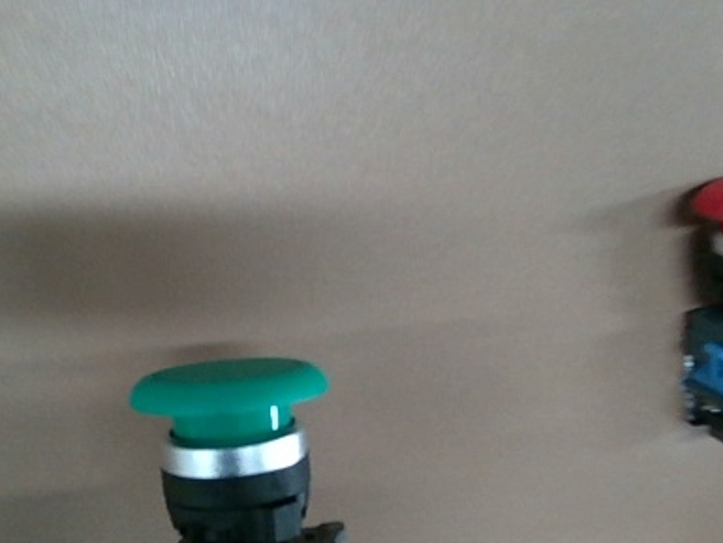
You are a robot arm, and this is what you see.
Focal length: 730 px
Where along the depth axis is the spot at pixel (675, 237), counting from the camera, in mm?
226
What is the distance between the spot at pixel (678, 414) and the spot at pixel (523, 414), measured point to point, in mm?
55
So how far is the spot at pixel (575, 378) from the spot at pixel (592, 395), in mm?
9
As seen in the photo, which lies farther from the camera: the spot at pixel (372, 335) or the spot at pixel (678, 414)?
spot at pixel (678, 414)
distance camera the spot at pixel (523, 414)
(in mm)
223
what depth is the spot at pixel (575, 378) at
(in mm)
226
